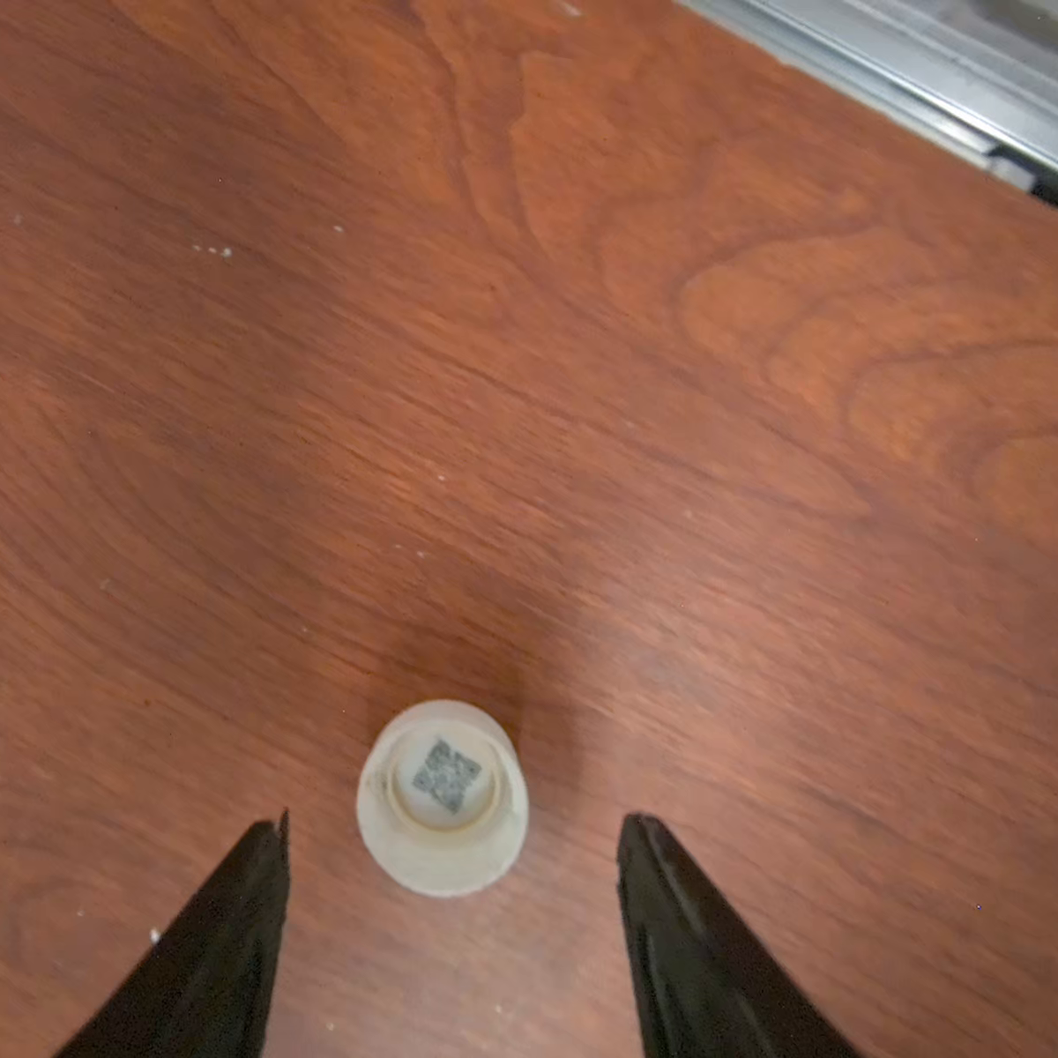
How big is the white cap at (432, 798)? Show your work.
Actual size: about 3.0 cm
Edges: (358, 798), (527, 798)
Size in the image = 527 - 358 = 169 px
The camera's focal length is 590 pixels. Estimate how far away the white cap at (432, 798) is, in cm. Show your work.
Distance from the camera = focal length * actual size / size in the image = 590 * 3.0 / 169 = 10.5 cm
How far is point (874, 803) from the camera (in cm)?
11.5
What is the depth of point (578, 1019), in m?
0.12
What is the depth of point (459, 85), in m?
0.11
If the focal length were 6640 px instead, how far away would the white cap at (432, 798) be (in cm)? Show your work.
Distance from the camera = focal length * actual size / size in the image = 6640 * 3.0 / 169 = 117.9 cm
